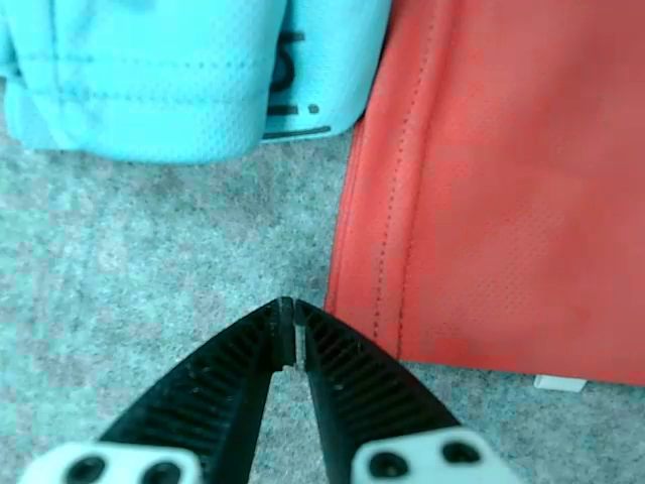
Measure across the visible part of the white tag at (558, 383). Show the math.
True size ≈ 1.5 cm
Edges: (533, 381), (583, 386)
Size in pixels = √((583 − 533)² + (386 − 381)²) = 50 px
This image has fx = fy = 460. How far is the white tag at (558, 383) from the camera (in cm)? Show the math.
Distance from the camera = focal length × true size / size in pixels = 460 × 1.5 / 50 = 13.8 cm
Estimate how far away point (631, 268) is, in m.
0.127
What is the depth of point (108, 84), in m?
0.088
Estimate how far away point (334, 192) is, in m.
0.127
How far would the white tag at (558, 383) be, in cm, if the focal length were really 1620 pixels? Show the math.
Distance from the camera = focal length × true size / size in pixels = 1620 × 1.5 / 50 = 48.6 cm
